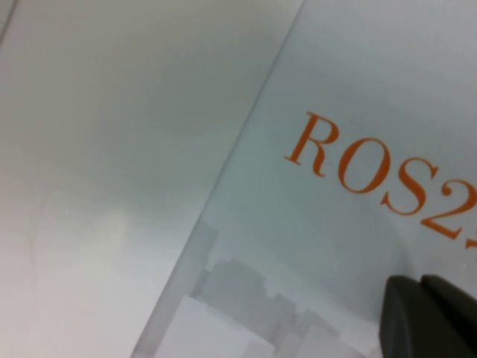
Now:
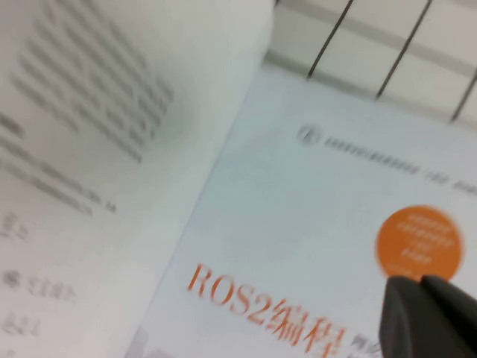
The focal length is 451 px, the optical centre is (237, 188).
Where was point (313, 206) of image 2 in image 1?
out of view
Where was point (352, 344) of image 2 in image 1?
out of view
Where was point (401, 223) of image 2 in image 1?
out of view
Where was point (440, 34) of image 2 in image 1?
out of view
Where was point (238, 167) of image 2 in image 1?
out of view
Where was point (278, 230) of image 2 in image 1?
out of view
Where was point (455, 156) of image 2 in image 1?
out of view
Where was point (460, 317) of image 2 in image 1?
on the gripper
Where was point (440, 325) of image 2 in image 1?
on the gripper
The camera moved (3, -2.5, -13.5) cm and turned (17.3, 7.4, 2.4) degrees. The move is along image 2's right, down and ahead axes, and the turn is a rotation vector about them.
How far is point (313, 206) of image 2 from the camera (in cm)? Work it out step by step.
In image 1: out of view, so can't triangulate
Estimated depth ≈ 28.6 cm
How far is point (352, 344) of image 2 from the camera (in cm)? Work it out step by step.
In image 1: out of view, so can't triangulate
Estimated depth ≈ 26.4 cm
